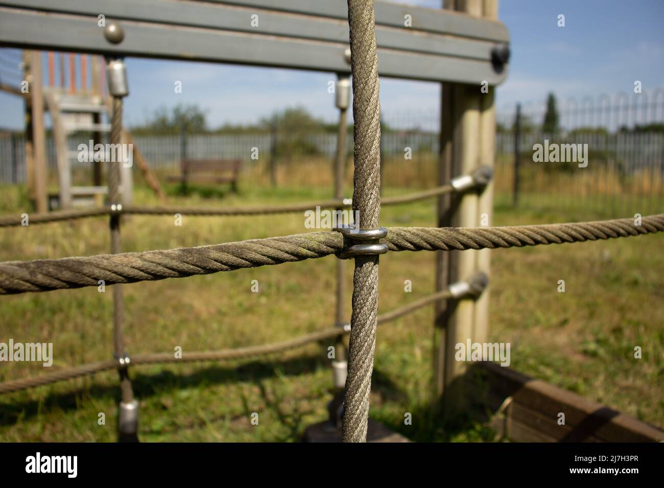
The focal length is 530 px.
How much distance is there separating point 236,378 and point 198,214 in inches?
42.2

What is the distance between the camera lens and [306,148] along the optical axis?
1672 centimetres

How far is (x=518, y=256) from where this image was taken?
5617 millimetres

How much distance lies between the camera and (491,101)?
90.7 inches

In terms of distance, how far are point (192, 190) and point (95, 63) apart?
253 inches

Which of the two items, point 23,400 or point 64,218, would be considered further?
point 23,400

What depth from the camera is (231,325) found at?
137 inches

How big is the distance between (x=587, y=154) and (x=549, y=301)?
22.7ft

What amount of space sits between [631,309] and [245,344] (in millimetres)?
2564

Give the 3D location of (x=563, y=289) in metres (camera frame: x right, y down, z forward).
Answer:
(1.83, 0.36, 4.22)

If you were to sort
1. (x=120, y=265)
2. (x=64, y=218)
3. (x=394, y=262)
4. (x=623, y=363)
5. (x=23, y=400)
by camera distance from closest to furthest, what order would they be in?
(x=120, y=265), (x=64, y=218), (x=23, y=400), (x=623, y=363), (x=394, y=262)

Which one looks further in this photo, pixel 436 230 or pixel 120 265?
pixel 436 230

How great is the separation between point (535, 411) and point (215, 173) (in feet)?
41.1

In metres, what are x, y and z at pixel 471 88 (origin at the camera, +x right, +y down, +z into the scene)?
(0.59, -0.66, 2.27)

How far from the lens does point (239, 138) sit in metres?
17.0

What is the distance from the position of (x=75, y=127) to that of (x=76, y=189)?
792 mm

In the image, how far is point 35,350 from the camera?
2.86 metres

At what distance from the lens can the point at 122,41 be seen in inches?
65.4

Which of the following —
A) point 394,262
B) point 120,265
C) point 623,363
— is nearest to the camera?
point 120,265

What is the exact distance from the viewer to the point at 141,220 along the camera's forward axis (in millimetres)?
7078

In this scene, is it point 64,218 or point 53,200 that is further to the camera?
point 53,200

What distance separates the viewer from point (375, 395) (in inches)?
105

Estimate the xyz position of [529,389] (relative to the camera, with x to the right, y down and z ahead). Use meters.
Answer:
(0.78, 0.57, 2.11)
